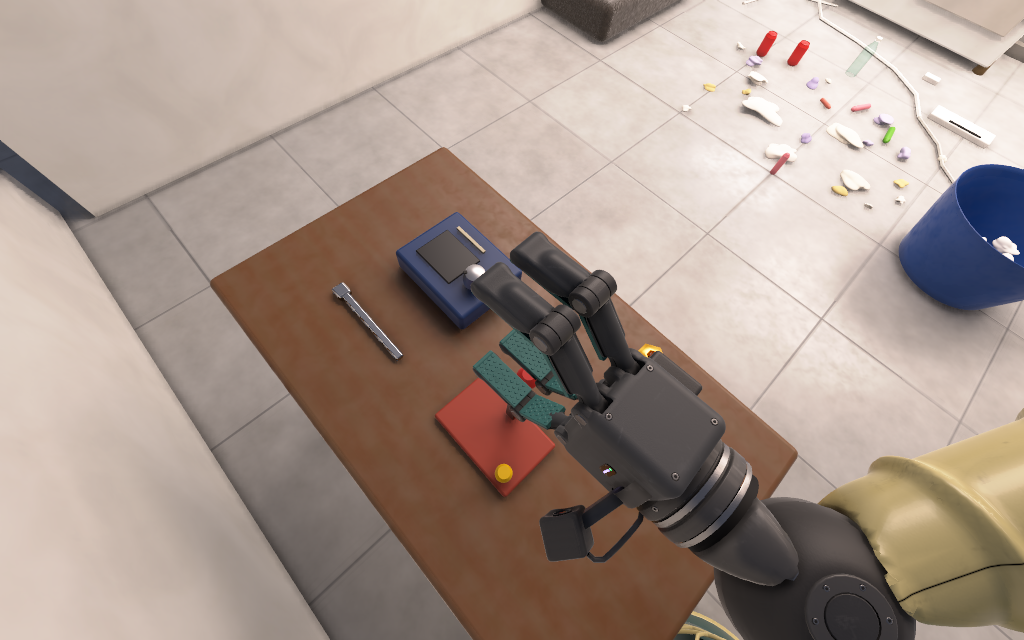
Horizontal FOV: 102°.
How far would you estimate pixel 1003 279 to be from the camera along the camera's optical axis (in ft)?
5.234

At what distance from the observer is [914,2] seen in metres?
2.706

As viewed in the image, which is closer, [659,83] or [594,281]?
[594,281]

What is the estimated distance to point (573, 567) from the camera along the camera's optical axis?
63.3 centimetres

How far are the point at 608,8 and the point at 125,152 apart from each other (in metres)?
2.509

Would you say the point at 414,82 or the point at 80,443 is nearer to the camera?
the point at 80,443

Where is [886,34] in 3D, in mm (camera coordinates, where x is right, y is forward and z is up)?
(2574, 2856, 1963)

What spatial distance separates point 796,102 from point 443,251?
8.876ft

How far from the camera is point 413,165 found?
0.979 meters

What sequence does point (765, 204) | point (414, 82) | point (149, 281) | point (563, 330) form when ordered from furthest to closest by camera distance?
point (414, 82), point (765, 204), point (149, 281), point (563, 330)

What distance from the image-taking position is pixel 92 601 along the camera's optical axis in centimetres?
64.5

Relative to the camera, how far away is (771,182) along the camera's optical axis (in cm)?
213.9

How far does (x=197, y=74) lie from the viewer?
1681 millimetres

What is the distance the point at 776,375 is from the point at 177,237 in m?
2.536

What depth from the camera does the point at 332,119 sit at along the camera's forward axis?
6.999ft

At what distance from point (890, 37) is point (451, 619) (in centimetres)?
426.8

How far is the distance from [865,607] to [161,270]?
2.200m

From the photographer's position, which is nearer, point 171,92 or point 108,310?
point 108,310

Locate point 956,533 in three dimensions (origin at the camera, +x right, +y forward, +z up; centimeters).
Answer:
(20.5, 19.1, -9.8)

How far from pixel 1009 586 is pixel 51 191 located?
285.3 cm

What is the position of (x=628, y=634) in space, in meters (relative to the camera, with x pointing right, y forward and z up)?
(0.168, 0.600, -0.454)

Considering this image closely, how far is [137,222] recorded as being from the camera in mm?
1778

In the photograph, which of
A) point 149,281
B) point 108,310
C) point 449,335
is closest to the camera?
point 449,335
